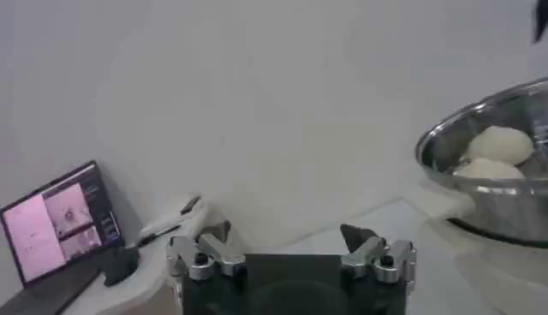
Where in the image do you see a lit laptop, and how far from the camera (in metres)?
(60, 226), 0.809 metres

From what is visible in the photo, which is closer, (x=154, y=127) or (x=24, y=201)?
(x=154, y=127)

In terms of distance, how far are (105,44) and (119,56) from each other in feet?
0.146

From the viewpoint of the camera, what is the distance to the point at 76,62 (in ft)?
2.408

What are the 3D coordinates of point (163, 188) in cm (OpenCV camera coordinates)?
(-30.9, 8.8, 79.9)

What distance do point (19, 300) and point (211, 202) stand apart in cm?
55.6

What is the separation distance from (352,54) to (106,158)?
71.0 cm

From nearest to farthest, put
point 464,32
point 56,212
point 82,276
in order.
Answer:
point 464,32 < point 82,276 < point 56,212

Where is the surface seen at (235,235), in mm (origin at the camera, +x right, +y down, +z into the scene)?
(-104, 224, 811)

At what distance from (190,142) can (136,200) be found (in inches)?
9.90

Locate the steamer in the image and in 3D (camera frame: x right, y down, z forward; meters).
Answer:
[488,180], at (0.206, 0.021, 0.267)

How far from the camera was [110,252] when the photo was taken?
74.7 cm

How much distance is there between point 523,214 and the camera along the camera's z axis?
0.254 meters

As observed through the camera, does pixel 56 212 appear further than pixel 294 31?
Yes

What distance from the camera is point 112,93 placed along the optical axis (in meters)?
0.744

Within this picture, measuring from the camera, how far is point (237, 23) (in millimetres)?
659

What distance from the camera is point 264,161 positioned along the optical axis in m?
0.742

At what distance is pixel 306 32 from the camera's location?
2.111 feet

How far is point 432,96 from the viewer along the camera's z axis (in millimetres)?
648
